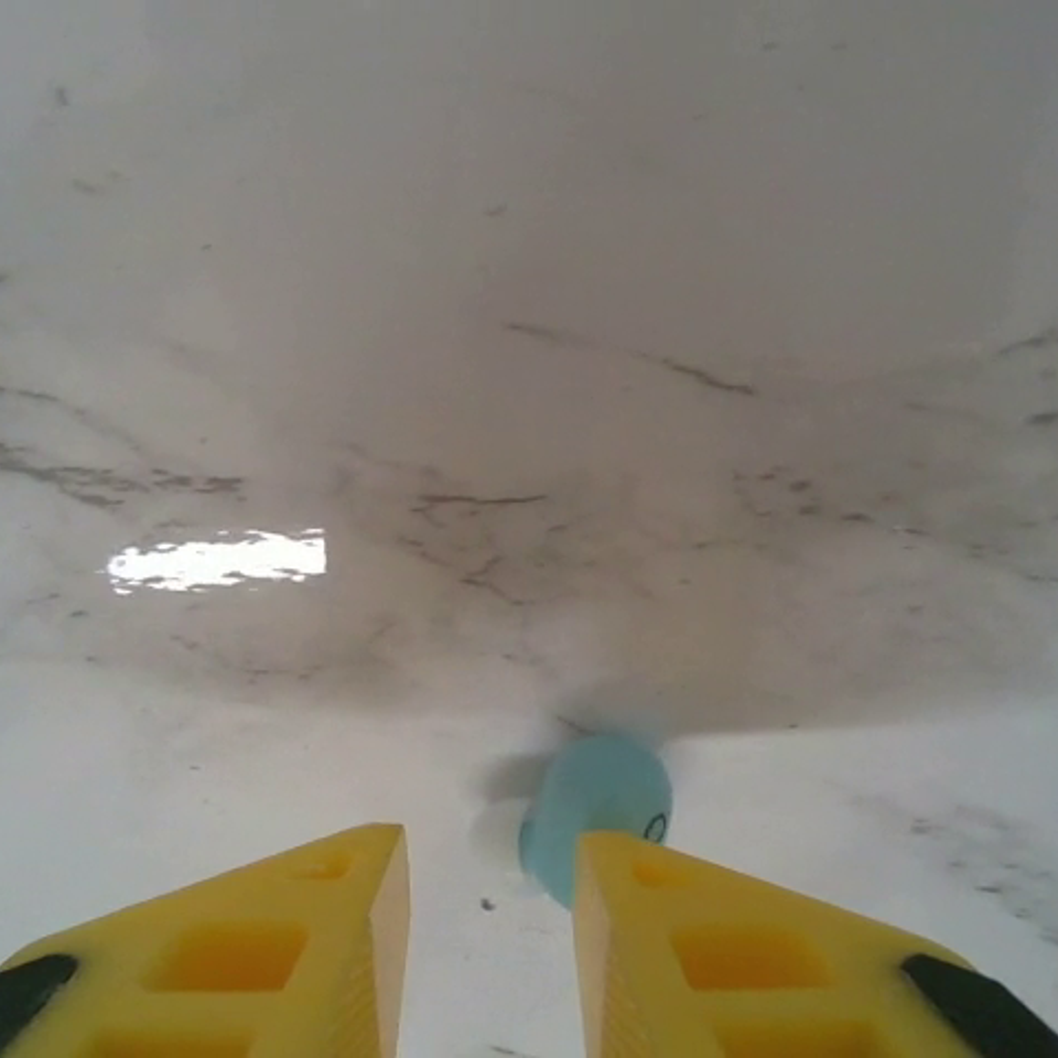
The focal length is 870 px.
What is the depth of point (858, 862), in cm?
11.3
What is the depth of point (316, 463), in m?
0.092
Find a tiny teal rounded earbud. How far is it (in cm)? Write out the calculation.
Location: (607, 783)
Edges: (521, 859), (660, 761)
Size in the image = sqrt((660 - 521)^2 + (859 - 761)^2) = 170 px
Physical size ≈ 2.2 cm
Depth = focal length * physical size / size in the image = 870 * 2.2 / 170 = 11.3 cm
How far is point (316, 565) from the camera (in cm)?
9.8
